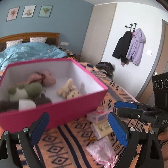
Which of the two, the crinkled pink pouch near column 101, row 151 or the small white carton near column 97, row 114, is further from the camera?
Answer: It would be the small white carton.
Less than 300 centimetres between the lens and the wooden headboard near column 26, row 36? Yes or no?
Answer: yes
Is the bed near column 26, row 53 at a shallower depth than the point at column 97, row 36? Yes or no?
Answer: yes
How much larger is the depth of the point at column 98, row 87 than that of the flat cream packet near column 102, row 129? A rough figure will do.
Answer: 6 centimetres, approximately.
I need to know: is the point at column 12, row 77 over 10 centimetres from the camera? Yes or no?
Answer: yes
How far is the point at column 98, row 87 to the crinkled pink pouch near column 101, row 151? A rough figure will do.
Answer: I'd say 19 centimetres.
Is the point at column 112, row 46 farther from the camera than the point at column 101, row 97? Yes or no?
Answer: yes
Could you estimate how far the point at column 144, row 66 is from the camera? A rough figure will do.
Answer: About 109 centimetres from the camera.
